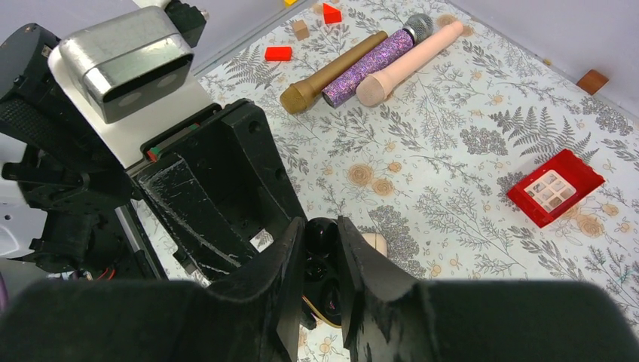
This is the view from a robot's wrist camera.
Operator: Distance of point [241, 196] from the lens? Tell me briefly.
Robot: The image puts point [241, 196] at a depth of 21.0 cm.
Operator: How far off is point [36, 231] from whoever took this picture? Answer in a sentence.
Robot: Relative to the camera, point [36, 231] sits at a depth of 38.4 cm.
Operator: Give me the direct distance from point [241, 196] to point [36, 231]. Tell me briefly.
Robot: The distance from point [241, 196] to point [36, 231] is 34.0 cm.
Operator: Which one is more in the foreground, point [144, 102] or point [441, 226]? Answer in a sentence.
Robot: Between point [144, 102] and point [441, 226], the one more in the foreground is point [144, 102].
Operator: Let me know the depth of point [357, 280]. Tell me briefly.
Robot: The range from the camera to point [357, 280] is 7.9 cm.
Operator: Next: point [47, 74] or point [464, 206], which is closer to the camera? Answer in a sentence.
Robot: In the depth comparison of point [47, 74] and point [464, 206], the closer one is point [47, 74].
